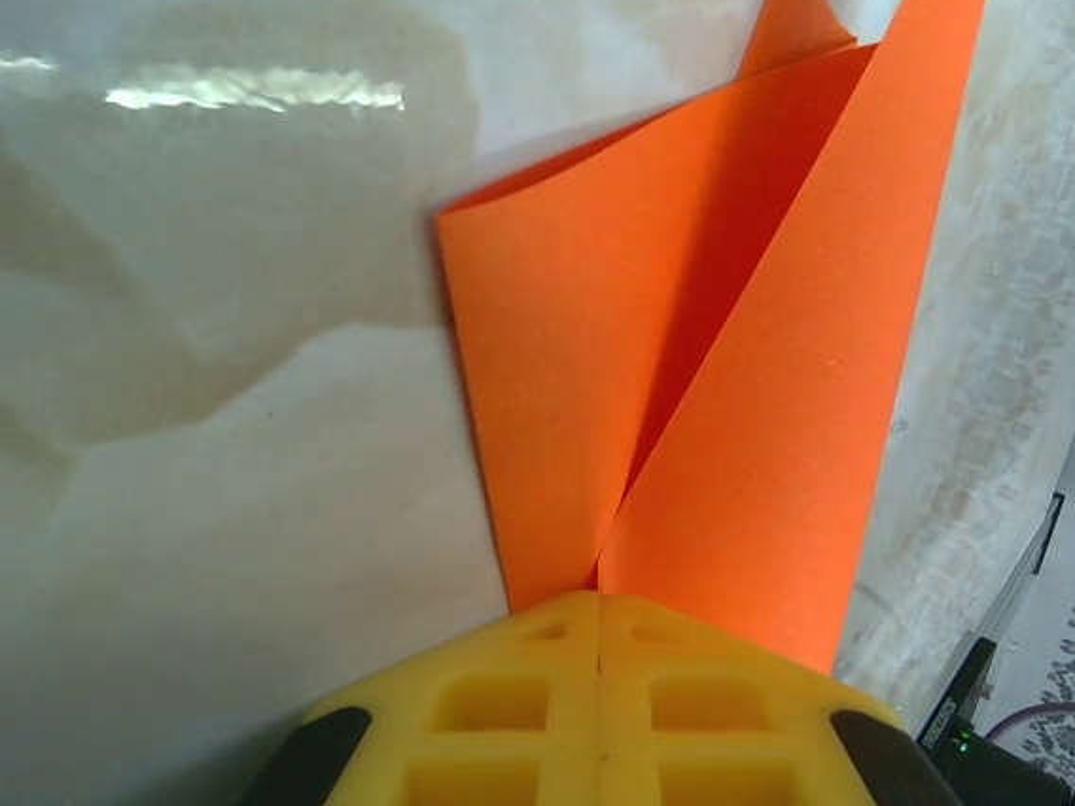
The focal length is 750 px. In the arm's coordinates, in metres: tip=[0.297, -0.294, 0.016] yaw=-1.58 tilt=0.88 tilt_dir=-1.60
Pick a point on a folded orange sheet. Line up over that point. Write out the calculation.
Folded orange sheet: pixel (701, 390)
Where the gripper would land: (583, 619)
Error right in the picture ≈ 0.020 m
Error up in the picture ≈ 0.026 m
Picture right, in the arm's axes = (cos(yaw), sin(yaw)) = (cos(-1.58), sin(-1.58)) = (-0.009, -1.000)
Picture up, in the arm's axes = (-sin(yaw), cos(yaw)) = (1.000, -0.009)
Move = error right * picture right + error up * picture up = 0.020 * (-0.009, -1.000) + 0.026 * (1.000, -0.009) = (0.026, -0.020) m
New position = tip + move = (0.297, -0.294) + (0.026, -0.020) = (0.323, -0.314) m
Length of the move = sqrt(0.026^2 + (-0.020)^2) = 0.033 m
Already lined up (within 0.02 m)? 0.033 >= 0.02, so no
